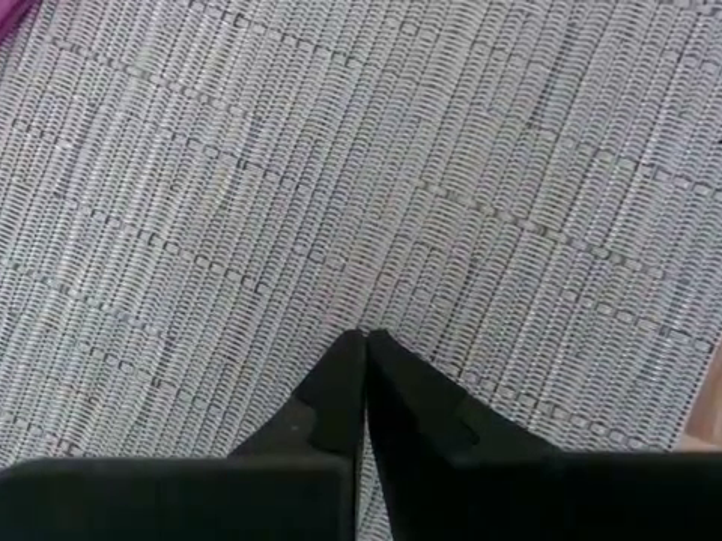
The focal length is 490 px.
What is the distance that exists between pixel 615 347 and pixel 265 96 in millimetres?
95

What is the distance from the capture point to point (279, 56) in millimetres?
111

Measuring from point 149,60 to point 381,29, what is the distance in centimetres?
5.5

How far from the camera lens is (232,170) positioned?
112 mm

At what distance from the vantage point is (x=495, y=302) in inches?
4.34

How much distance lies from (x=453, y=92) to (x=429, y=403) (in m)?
0.071

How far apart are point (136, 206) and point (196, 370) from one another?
4.2 cm

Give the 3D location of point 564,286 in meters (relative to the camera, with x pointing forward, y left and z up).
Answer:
(0.110, -0.044, -0.003)

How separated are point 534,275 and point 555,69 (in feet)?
0.147

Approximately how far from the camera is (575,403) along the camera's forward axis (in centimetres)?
11.0

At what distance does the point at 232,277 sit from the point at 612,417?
8.9cm

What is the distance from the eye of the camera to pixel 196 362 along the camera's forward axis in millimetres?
112

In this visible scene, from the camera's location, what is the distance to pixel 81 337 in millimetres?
113

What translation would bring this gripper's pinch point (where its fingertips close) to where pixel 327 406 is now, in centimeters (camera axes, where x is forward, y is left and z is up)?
(-4.0, 0.6, 0.0)

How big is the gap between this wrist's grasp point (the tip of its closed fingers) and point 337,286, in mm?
17

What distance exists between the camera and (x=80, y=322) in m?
0.113

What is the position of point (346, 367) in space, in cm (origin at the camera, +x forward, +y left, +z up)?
(8.4, 0.3, -1.7)

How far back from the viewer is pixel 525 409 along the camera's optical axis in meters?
0.110

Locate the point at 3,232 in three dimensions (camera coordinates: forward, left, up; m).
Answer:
(0.114, 0.089, 0.010)

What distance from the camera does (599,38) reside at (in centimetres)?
10.9

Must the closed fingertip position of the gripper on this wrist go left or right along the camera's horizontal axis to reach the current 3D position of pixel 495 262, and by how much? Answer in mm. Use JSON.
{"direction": "right", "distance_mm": 29}
